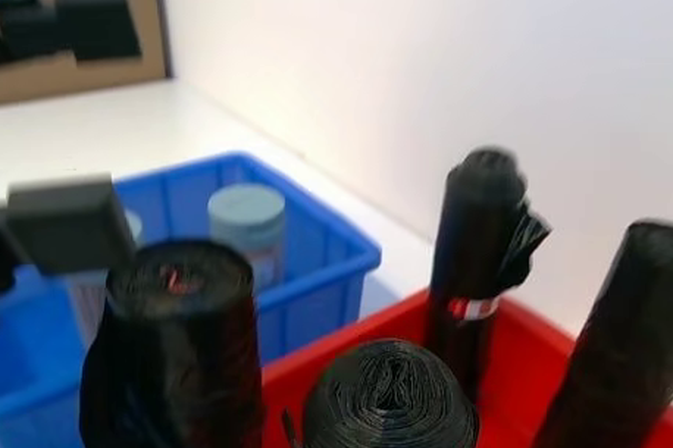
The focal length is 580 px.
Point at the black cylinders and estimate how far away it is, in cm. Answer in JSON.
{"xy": [484, 259], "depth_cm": 27.4}
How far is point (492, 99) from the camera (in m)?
0.403
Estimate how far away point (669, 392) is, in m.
0.235
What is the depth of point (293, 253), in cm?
42.6
